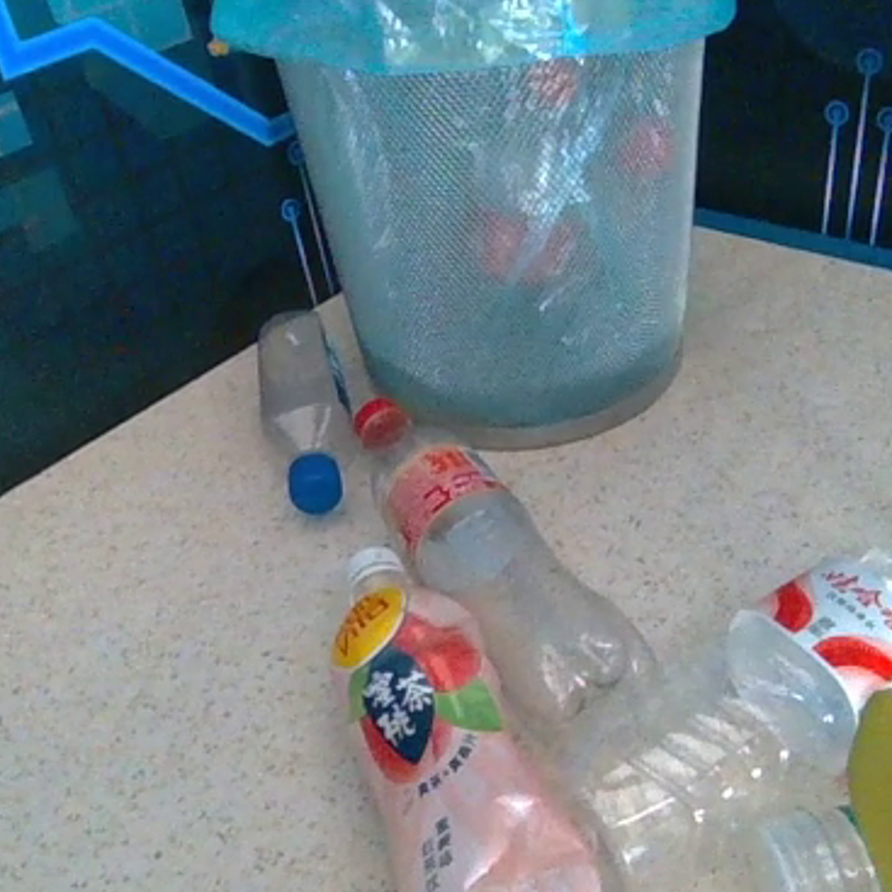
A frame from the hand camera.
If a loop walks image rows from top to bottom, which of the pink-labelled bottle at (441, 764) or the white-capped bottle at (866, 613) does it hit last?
The pink-labelled bottle.
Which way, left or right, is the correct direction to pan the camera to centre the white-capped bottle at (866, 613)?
Right.
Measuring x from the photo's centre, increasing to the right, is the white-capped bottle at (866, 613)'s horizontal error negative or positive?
Positive.
